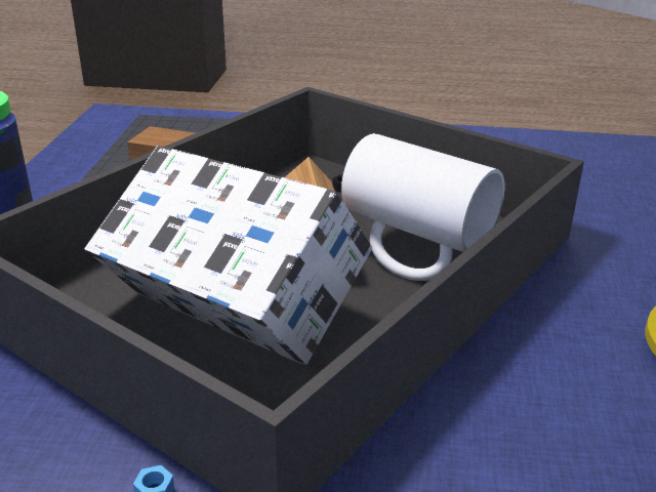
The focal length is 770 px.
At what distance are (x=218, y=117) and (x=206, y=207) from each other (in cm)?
43.6

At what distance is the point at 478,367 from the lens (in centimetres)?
53.9

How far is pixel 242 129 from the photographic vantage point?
737 mm

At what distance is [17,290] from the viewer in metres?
0.500

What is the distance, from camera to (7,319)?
1.735ft

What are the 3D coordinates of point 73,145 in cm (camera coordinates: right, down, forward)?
(-28.4, -11.3, 86.4)

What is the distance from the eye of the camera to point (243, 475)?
1.374ft

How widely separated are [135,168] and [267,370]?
22.4 cm

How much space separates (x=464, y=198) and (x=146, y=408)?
0.268 m

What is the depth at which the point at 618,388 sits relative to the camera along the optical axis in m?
0.521

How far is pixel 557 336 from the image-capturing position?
1.870ft

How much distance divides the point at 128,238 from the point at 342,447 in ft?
0.696

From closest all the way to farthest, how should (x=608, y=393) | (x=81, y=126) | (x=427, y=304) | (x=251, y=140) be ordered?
(x=427, y=304) → (x=608, y=393) → (x=251, y=140) → (x=81, y=126)

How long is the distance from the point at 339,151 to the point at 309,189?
1.043 ft

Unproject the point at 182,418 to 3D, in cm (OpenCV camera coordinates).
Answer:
(-8.1, 9.7, 43.5)

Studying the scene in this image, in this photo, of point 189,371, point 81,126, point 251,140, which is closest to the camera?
point 189,371

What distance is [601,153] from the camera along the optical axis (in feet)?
2.813

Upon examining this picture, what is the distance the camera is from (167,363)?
0.421 meters

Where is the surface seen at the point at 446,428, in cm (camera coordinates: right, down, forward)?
(7.5, 11.5, 48.7)

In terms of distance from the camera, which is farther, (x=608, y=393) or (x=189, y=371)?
(x=608, y=393)

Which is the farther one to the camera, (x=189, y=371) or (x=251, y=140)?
(x=251, y=140)

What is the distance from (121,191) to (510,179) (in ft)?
1.118
